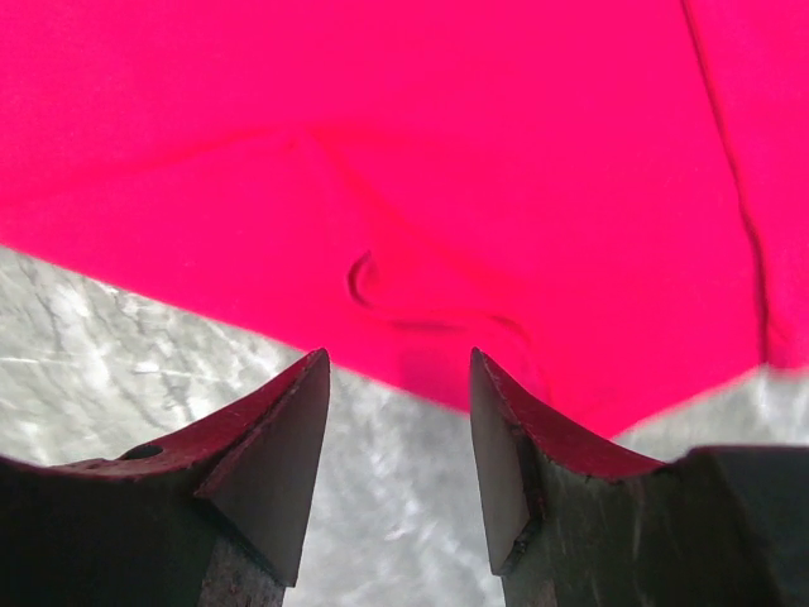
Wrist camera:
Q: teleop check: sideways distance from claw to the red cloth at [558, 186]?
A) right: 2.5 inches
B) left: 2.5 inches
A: A
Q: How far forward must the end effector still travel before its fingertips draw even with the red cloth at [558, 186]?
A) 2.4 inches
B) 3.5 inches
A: B
